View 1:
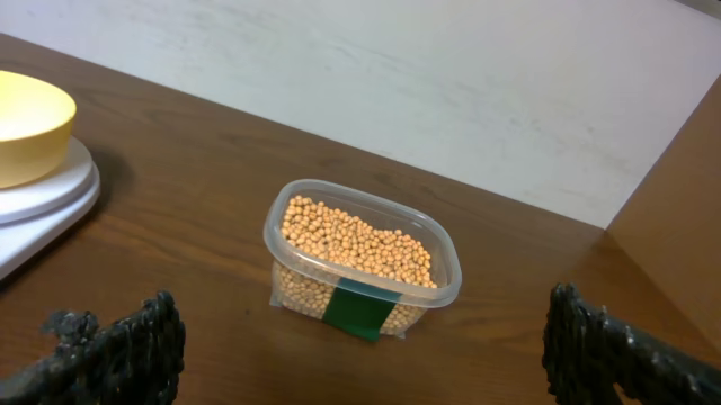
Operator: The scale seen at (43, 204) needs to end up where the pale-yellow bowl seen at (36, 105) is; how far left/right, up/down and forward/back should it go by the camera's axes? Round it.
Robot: 4 cm to the left; 8 cm up; 4 cm forward
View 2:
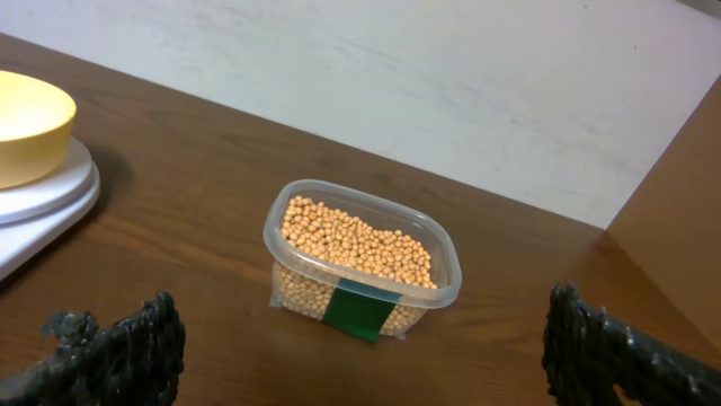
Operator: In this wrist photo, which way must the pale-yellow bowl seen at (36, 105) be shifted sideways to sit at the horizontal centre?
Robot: right
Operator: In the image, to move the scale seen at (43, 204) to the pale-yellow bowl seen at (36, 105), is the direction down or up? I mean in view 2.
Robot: up
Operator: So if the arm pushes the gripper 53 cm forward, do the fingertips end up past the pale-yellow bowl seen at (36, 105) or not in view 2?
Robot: yes
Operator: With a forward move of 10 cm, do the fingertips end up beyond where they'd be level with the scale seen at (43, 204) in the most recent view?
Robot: no
